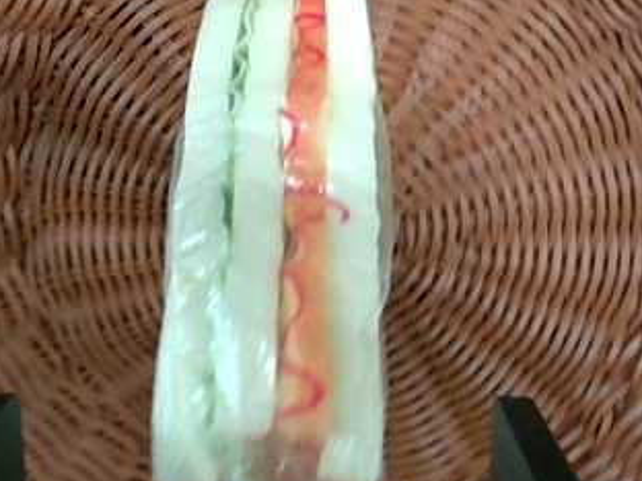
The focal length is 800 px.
### how far is the surface at <202, 192> from the sandwich at pixel <278, 227> in real life
2.1 cm

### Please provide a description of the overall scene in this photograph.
A sandwich in clear plastic wrapping lies on a brown woven wicker surface. Its pale layers enclose a green filling and an orange filling marked with red squiggles. Dark tips, apparently those of the gripper, are visible at the two lower corners.

### Am I right that the basket at pixel <626, 21> is closer to the camera than the sandwich at pixel <278, 227>, or not?
no

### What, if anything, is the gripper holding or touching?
The gripper does not appear to be holding or touching anything.

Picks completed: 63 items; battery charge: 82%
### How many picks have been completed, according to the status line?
63 items

### Let me know the depth of the surface at <217, 461>.
17.3 cm

